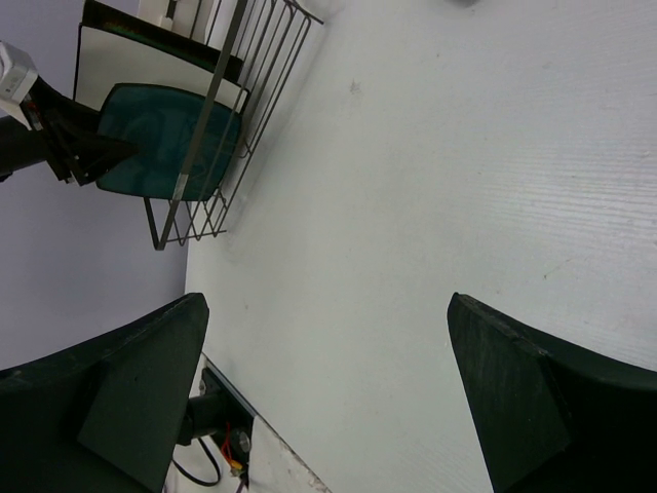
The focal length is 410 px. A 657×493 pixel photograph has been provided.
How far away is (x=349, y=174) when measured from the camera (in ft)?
1.408

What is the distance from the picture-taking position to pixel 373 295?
0.396 meters

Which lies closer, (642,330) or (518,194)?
(642,330)

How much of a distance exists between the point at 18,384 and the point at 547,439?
3.84 inches

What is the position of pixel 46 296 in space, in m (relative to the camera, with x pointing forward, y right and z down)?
(0.733, -0.510, 0.094)

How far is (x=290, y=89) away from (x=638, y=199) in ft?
1.365

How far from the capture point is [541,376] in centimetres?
8.2

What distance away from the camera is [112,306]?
0.804 meters

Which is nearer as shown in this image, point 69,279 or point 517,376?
point 517,376

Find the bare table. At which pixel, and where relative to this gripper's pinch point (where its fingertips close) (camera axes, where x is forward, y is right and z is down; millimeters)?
(462,154), offset (169, 109, -92)

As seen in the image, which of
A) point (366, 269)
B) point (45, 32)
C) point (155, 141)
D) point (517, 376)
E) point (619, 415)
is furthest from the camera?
point (45, 32)

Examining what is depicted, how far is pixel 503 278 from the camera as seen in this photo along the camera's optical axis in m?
0.289

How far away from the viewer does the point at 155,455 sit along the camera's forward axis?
107 mm

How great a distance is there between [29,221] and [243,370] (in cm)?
46.2

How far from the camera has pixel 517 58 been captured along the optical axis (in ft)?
0.932

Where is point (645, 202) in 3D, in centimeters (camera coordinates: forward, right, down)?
(22.3, 17.9, -2.3)

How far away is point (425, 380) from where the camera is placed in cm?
34.2

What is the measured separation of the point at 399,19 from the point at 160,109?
1.056 feet
